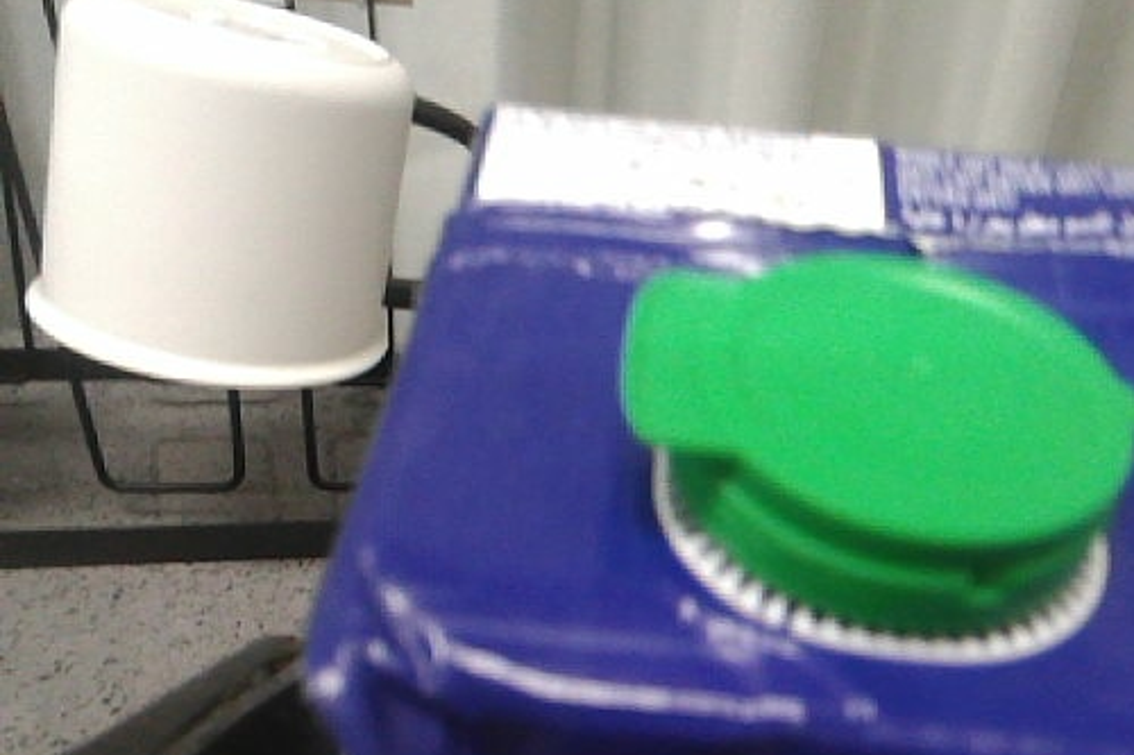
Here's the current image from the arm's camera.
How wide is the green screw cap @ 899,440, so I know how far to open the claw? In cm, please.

3.2 cm.

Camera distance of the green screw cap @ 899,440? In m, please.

0.068 m.

